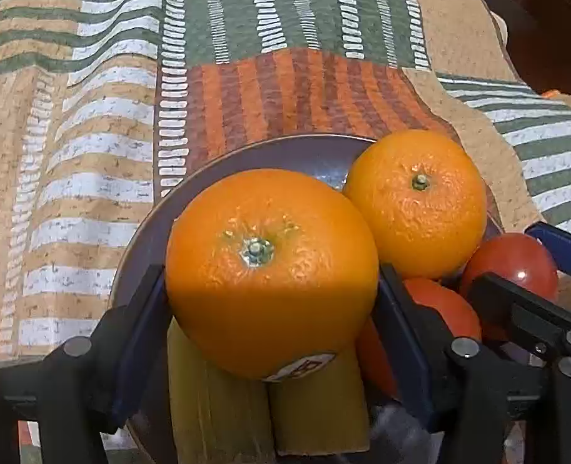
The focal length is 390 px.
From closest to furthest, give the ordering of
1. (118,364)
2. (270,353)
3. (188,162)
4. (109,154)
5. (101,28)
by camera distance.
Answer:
(118,364) < (270,353) < (109,154) < (188,162) < (101,28)

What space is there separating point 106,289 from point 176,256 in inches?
3.51

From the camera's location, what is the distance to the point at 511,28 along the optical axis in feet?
4.65

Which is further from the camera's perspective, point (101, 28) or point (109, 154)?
point (101, 28)

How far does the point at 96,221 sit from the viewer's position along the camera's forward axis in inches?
6.80

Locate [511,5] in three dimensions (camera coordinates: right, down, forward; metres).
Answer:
(1.218, -1.131, 1.510)

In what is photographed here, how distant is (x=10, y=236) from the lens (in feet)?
0.57

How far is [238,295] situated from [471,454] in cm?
6.3

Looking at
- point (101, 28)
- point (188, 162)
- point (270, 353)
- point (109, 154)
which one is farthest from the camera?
point (101, 28)

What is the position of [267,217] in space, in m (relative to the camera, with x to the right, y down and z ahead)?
(-0.004, -0.004, 0.098)

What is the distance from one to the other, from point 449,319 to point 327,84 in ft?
0.58

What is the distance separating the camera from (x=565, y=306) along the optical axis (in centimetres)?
17.4

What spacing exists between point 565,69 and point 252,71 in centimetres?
189.9

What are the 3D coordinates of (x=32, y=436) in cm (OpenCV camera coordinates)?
(-11.2, 10.0, 13.0)

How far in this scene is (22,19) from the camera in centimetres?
20.5

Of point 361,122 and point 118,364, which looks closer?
point 118,364

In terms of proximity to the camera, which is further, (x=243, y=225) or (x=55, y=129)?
(x=55, y=129)

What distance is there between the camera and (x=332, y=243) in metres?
0.10

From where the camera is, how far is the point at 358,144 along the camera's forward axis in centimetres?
19.2

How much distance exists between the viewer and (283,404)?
130 millimetres

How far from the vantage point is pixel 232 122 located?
0.21 metres

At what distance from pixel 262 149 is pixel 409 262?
0.09 m

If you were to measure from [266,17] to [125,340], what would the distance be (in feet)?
0.81
